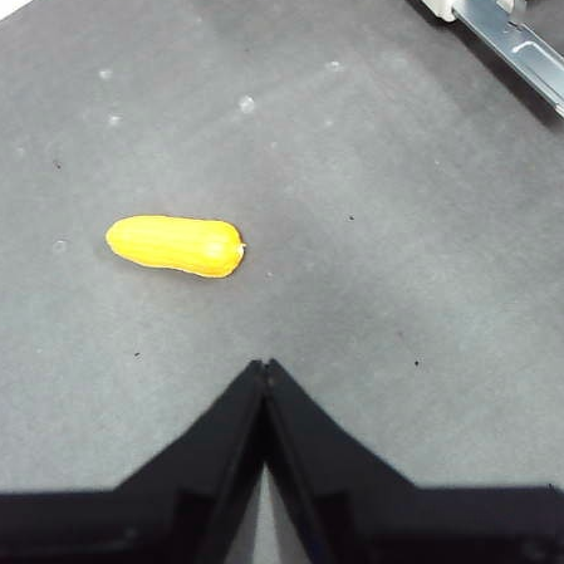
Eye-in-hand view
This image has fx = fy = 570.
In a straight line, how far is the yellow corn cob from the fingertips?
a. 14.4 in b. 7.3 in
a.
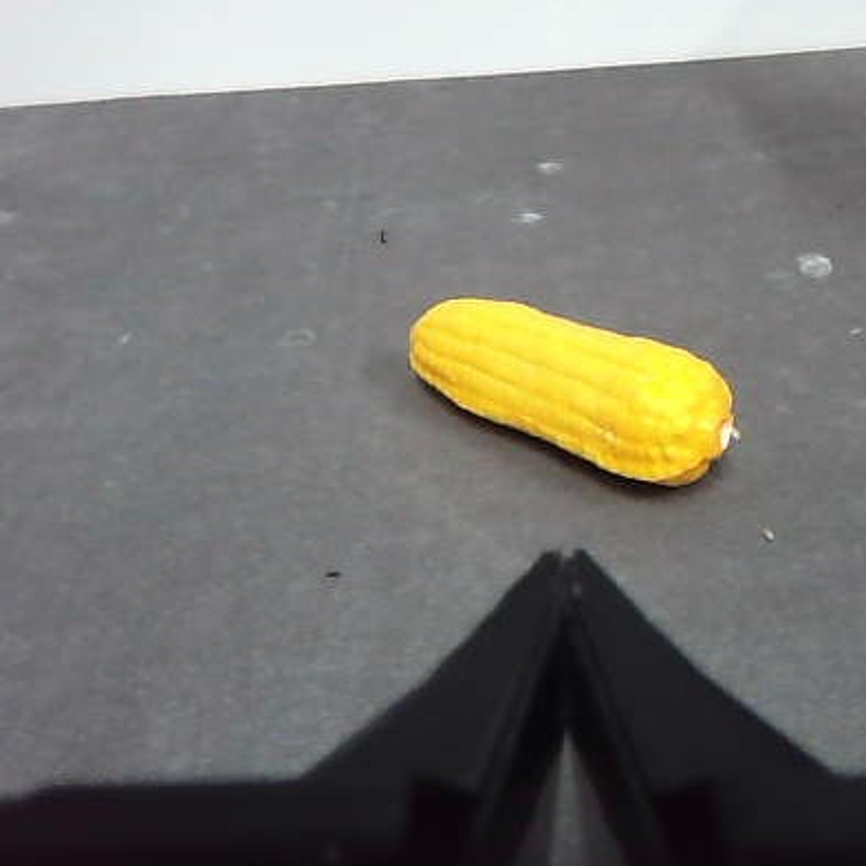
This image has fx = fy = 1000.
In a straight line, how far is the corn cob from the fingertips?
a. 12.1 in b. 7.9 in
b.
